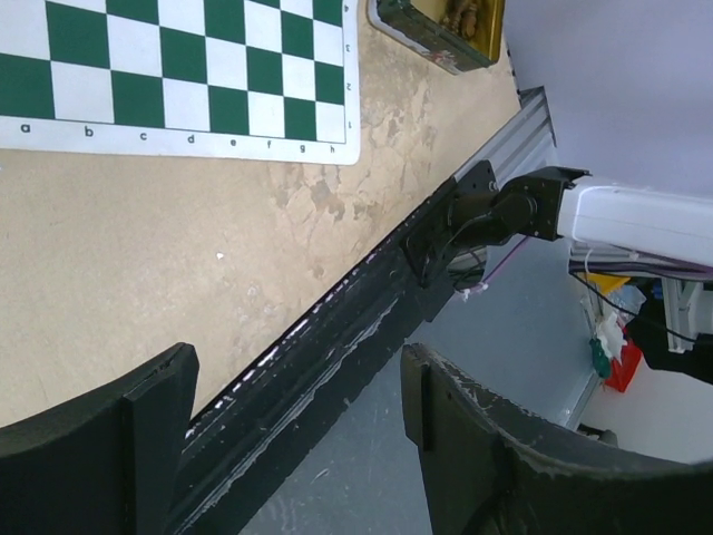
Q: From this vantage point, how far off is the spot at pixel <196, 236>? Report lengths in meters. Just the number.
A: 0.376
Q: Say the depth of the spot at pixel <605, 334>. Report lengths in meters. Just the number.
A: 0.937
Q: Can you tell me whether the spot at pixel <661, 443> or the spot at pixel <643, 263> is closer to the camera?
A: spot at pixel <643, 263>
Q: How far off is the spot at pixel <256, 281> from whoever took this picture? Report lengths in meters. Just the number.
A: 0.419
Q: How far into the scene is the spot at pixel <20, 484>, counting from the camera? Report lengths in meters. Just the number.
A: 0.059
